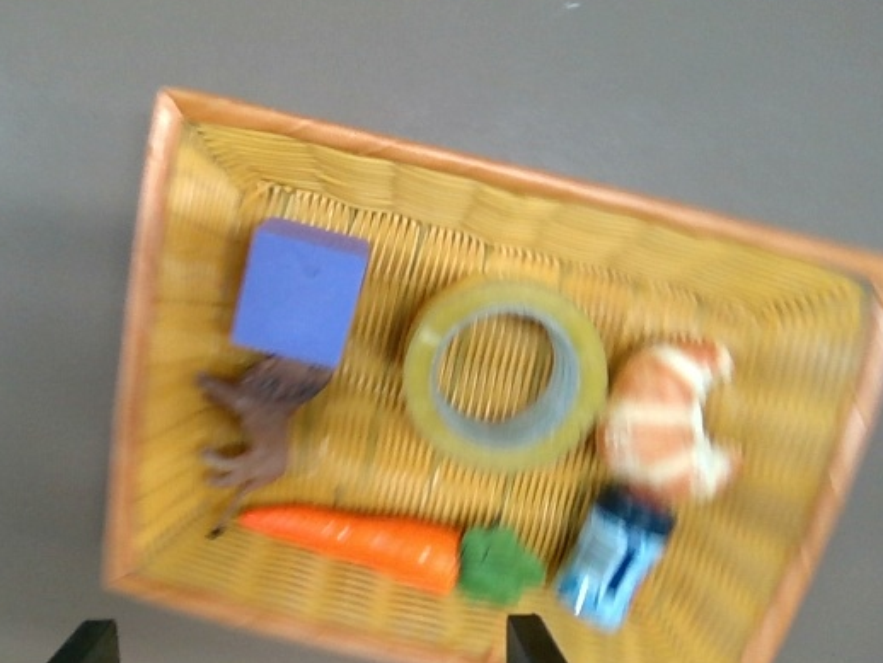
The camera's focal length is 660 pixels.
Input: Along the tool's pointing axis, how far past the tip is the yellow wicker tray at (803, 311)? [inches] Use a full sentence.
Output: Measured along the approach axis, the fingertips are short of the yellow wicker tray at (803, 311) by 8.1 inches.
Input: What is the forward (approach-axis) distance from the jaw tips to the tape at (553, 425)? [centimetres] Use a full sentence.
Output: The forward offset of the tape at (553, 425) from the gripper's fingertips along the tool axis is 21.6 centimetres.
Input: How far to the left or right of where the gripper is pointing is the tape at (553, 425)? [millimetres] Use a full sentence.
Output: In the left-right direction, the tape at (553, 425) is displaced from the claw by 124 millimetres to the right.
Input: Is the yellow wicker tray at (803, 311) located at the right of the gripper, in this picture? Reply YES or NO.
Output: YES.
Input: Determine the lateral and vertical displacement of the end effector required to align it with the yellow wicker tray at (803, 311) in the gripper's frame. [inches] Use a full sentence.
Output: To line the gripper up with the yellow wicker tray at (803, 311) in its own frame, it should move 10.2 inches to the right and 3.1 inches up.
